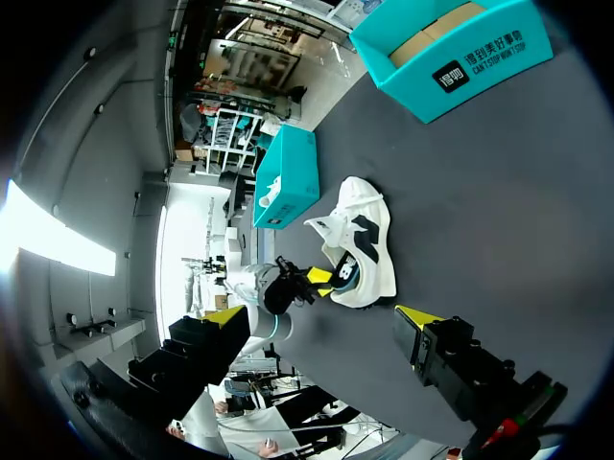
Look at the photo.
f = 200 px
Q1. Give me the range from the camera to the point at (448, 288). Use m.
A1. 0.276 m

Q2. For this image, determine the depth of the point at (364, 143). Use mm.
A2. 481 mm

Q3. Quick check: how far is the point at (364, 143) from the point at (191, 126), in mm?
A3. 3446 mm

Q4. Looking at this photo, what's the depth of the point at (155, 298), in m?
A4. 3.411 m

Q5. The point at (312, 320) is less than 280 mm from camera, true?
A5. No

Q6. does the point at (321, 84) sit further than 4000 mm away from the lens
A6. No

